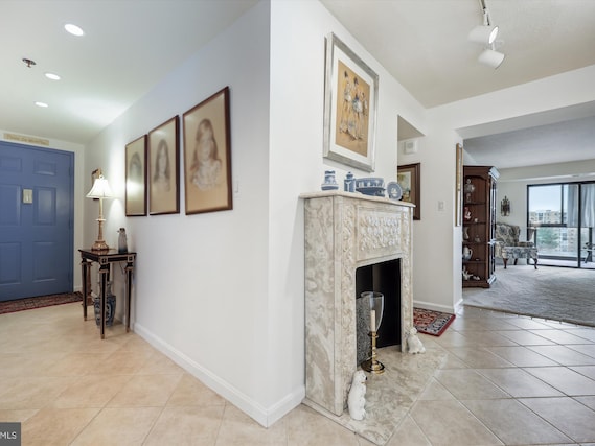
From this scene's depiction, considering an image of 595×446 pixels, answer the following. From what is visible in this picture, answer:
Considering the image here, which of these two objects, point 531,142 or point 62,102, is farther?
point 531,142

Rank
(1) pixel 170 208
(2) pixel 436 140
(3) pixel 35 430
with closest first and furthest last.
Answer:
(3) pixel 35 430 < (1) pixel 170 208 < (2) pixel 436 140

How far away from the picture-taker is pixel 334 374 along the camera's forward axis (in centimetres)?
160

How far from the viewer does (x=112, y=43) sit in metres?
2.04

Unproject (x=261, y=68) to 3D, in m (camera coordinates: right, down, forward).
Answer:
(-0.20, -0.87, 1.61)

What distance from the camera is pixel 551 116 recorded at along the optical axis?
10.3ft

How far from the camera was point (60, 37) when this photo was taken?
6.42 ft

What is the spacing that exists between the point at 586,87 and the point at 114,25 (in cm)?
405

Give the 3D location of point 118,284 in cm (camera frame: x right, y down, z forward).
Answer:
(-203, 70, 314)

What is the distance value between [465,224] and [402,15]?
4.20m

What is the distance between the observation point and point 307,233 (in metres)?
1.77

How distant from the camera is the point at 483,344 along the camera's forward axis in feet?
8.55

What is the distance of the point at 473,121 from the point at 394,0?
2063 mm

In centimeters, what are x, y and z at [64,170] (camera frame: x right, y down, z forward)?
(-361, -81, 425)

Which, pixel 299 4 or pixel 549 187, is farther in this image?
pixel 549 187

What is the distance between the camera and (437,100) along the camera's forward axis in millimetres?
3481

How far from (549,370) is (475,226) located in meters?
3.49

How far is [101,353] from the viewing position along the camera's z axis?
2.31 m

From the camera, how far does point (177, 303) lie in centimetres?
223

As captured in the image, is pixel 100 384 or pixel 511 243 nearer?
pixel 100 384

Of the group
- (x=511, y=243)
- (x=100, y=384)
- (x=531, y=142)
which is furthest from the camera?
(x=511, y=243)

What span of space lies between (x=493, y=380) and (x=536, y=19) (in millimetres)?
2564

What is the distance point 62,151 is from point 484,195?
6900 millimetres
